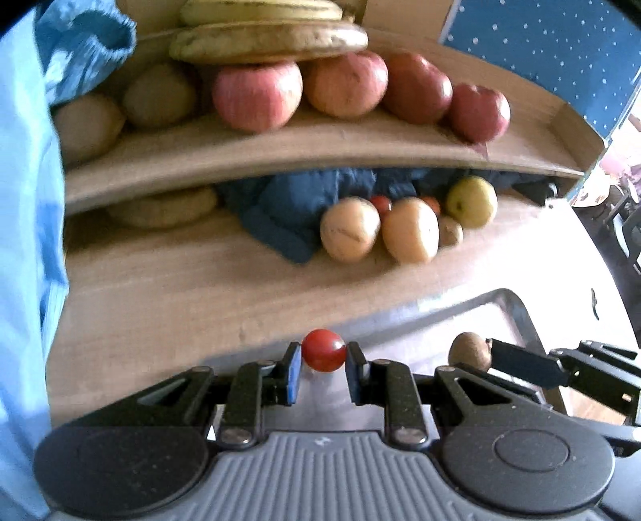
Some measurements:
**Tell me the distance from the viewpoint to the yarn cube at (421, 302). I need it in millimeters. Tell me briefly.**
I can't find the yarn cube in this picture.

**How far does the small red cherry tomato at (323, 355) lie from the point of view of this shot (millimeters)? Tell me briefly.**
Close to 134 millimetres.

**Find a metal tray and give the pixel.**
(473, 308)

